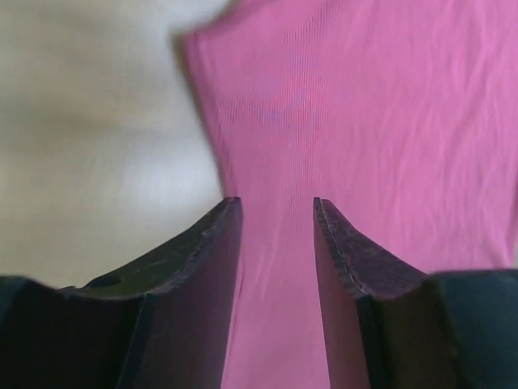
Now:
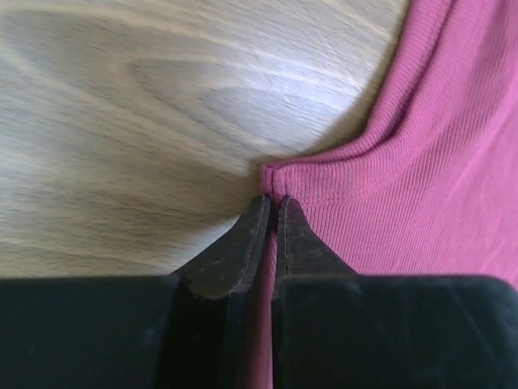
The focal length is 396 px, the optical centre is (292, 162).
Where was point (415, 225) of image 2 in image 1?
[309, 75]
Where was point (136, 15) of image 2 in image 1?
out of view
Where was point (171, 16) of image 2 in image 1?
out of view
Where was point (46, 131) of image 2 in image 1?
out of view
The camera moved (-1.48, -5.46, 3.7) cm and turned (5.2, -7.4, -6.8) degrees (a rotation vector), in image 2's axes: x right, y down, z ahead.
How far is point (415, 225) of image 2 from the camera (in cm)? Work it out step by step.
Match in image 1: (309, 75)
Lens distortion: small
Corrected for the turn = (309, 75) rotated by (-5.2, 7.4, 6.8) degrees = (368, 117)
Parallax in y = 117 − 225 = -108 px
Pixels from centre = 117 − 162 = -45 px
Depth = (focal length × move down − pixels from centre × move ahead) / parallax = (396 × (-5.46) − (-45) × 3.7) / (-108) = (-2162.16 − (-166.5)) / (-108) = -1995.66 / (-108) = 18.5 cm
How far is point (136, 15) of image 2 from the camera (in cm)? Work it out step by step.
Match in image 1: out of view, so can't triangulate
Depth ≈ 11.8 cm
